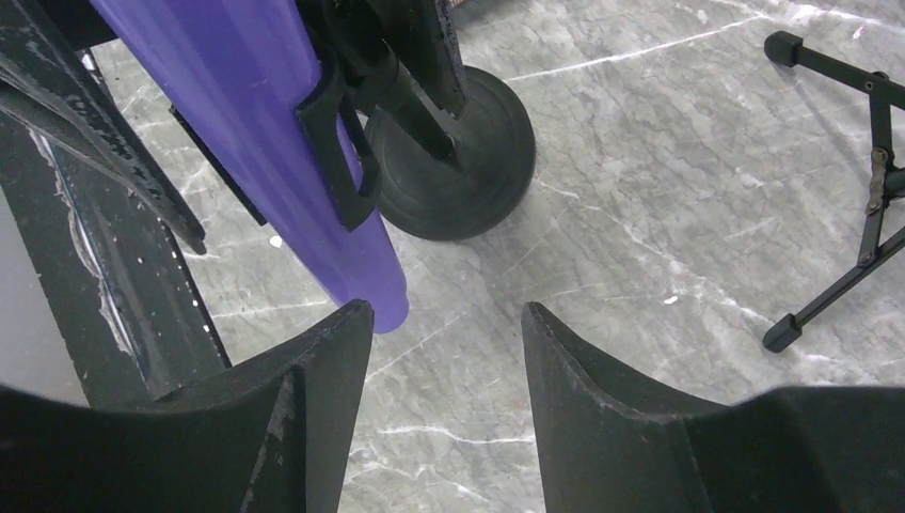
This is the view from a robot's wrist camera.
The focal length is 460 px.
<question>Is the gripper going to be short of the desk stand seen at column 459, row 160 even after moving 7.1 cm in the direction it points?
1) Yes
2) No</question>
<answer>1)</answer>
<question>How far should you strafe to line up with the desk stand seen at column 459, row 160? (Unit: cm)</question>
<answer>Right by 0.4 cm</answer>
